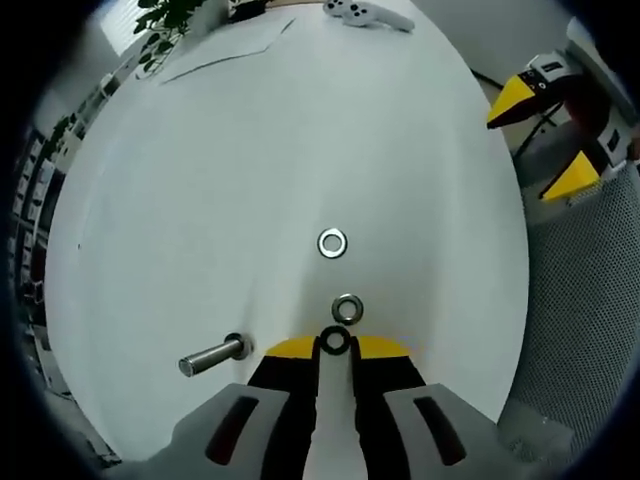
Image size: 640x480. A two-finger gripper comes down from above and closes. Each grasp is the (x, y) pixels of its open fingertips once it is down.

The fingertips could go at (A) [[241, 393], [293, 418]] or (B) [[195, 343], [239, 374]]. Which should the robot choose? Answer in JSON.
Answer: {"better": "B", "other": "misses"}

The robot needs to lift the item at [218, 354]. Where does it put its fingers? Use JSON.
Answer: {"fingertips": [[193, 325], [245, 381]]}

